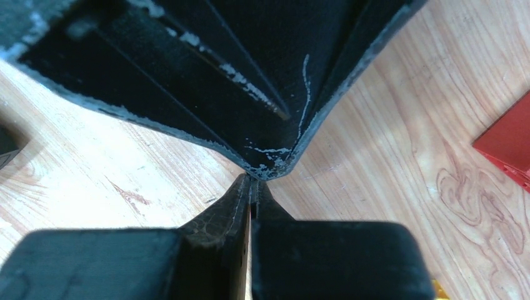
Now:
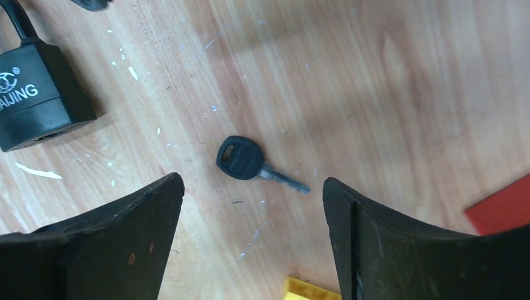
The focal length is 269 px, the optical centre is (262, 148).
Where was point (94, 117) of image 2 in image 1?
[17, 147]
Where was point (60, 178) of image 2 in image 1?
[10, 225]
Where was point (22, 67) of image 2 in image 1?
out of view
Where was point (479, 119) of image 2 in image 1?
[466, 28]
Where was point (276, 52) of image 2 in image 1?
hidden
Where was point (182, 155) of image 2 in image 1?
[133, 165]
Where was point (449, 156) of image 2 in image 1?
[440, 83]
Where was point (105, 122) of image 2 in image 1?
[34, 150]
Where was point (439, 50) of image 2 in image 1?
out of view
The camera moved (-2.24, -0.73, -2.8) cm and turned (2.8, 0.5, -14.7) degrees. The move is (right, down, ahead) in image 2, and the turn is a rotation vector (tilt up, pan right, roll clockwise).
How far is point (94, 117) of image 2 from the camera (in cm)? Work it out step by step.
Same point in image 1: (17, 147)
Lens distortion: small
Without the rotation = (17, 147) rotated by (-2.8, -0.5, 14.7) degrees = (21, 97)
Disparity in x = 21 - 94 = -73 px
Pixels from centre = 21 - 262 = -241 px
Depth = (focal length * move right - pixels from centre * move ahead) / disparity = (269 * (-2.24) - (-241) * (-2.8)) / (-73) = (-602.56 - 674.8) / (-73) = -1277.36 / (-73) = 17.5 cm
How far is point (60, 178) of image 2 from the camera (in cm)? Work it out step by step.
Same point in image 1: (10, 225)
Lens distortion: small
Without the rotation = (10, 225) rotated by (-2.8, -0.5, 14.7) degrees = (-10, 172)
Disparity in x = -10 - 60 = -70 px
Pixels from centre = -10 - 262 = -272 px
Depth = (focal length * move right - pixels from centre * move ahead) / disparity = (269 * (-2.24) - (-272) * (-2.8)) / (-70) = (-602.56 - 761.6) / (-70) = -1364.16 / (-70) = 19.5 cm
